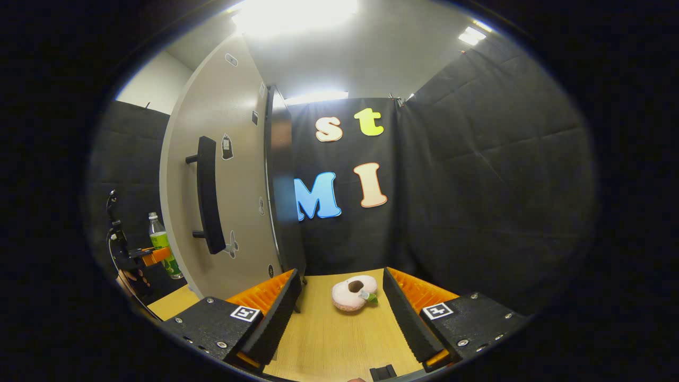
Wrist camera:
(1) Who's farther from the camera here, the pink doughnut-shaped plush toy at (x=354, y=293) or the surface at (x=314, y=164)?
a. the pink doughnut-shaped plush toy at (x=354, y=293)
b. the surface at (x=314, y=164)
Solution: b.
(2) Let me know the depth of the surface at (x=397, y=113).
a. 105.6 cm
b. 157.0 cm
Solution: a.
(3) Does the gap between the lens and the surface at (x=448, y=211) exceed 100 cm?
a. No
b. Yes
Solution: a.
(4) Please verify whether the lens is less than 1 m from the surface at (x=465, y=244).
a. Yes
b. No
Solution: a.
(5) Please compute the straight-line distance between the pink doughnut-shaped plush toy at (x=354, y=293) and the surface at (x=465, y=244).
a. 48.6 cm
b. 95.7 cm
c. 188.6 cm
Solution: a.
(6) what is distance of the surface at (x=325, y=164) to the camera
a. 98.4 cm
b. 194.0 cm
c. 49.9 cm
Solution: a.
